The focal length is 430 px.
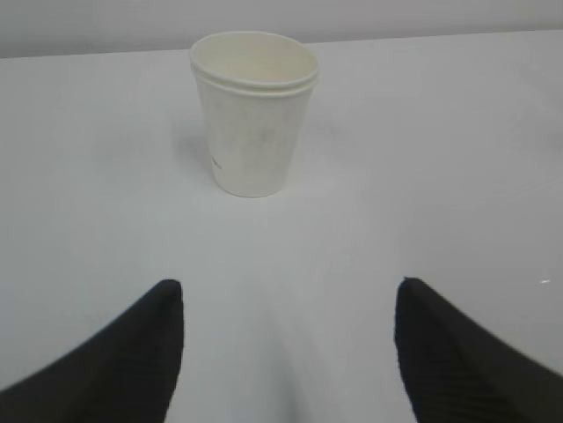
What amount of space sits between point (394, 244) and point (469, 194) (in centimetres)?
8.6

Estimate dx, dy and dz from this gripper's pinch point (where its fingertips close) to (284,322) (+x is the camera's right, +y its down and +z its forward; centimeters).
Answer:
(-0.1, 3.2, 10.2)

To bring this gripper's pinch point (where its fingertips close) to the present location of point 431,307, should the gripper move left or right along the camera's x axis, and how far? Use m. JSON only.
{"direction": "right", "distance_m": 0.032}

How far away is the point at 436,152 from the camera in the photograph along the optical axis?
35.4cm

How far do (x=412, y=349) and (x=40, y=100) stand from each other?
362mm

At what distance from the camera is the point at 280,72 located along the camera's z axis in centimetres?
28.6

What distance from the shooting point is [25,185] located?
28.2 centimetres

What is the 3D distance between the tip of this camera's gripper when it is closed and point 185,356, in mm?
106

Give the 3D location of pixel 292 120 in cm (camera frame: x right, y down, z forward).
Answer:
(0.6, -4.6, 25.8)

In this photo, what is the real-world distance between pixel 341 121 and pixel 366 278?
0.173 meters

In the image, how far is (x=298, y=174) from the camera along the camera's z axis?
31.7cm

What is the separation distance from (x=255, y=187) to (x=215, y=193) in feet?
0.092

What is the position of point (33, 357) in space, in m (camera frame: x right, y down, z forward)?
(-0.112, 0.072, 0.198)

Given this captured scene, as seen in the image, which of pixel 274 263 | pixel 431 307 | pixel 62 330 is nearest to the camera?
pixel 431 307

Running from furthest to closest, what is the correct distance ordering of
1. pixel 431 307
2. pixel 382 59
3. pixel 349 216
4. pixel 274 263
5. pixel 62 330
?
pixel 382 59, pixel 349 216, pixel 274 263, pixel 62 330, pixel 431 307

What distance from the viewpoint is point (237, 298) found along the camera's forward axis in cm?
23.1

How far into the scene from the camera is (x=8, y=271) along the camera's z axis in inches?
9.11

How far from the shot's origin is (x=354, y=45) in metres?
0.508

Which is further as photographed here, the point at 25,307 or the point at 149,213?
the point at 149,213

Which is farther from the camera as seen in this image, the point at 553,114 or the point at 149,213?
the point at 553,114

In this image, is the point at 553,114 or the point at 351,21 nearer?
the point at 553,114

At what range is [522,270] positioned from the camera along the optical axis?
10.33 inches

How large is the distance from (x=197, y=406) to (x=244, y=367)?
0.087 feet

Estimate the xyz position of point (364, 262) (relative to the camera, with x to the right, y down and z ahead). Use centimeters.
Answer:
(4.9, 3.8, 25.7)

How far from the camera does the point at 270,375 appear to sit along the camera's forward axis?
0.200 m

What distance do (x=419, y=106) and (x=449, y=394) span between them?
1.184 ft

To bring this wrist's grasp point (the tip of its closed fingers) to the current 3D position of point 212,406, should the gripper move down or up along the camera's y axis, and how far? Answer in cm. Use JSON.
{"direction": "down", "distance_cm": 5.8}
